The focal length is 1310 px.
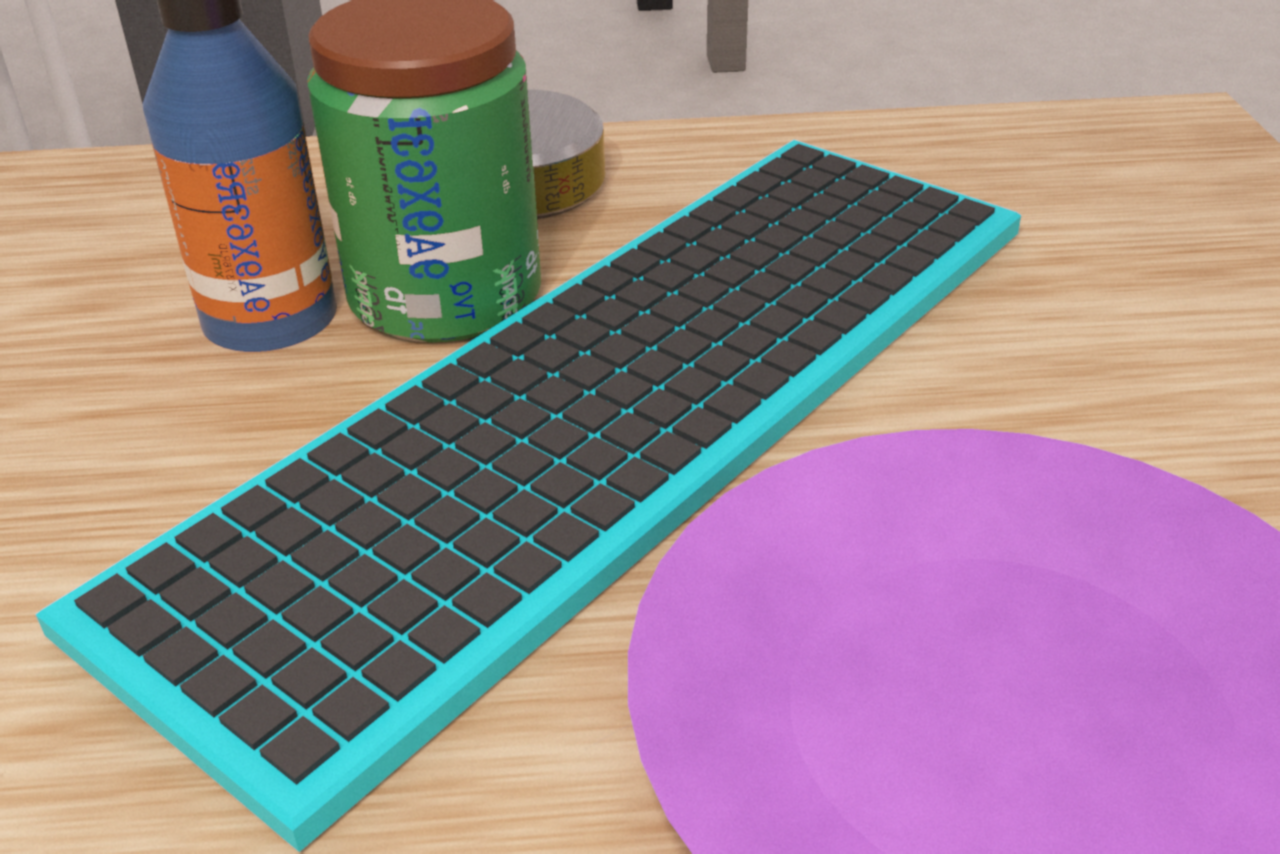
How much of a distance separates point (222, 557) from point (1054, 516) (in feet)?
0.93

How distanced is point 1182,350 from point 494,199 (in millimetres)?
294

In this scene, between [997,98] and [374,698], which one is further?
[997,98]

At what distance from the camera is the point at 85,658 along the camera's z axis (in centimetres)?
41.0

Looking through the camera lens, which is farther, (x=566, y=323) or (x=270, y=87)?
(x=566, y=323)

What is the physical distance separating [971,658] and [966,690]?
14 millimetres

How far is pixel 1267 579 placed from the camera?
16.57 inches

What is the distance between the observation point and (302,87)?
7.234ft

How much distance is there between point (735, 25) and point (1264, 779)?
2204 mm

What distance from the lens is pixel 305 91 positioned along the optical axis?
2230 mm

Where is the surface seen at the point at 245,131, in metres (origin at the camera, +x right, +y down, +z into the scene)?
(-0.151, -0.113, 0.502)

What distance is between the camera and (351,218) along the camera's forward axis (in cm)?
53.1

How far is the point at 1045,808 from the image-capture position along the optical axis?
0.37m

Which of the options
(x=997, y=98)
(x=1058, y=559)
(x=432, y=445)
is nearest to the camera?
(x=1058, y=559)

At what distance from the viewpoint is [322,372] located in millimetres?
547

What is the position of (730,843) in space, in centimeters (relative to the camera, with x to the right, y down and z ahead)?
(2.4, 11.0, 34.5)

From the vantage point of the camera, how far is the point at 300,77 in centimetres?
219.3

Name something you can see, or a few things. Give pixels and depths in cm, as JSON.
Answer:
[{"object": "jar", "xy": [427, 163], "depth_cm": 50.6}, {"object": "keyboard", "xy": [509, 482], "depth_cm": 46.4}]
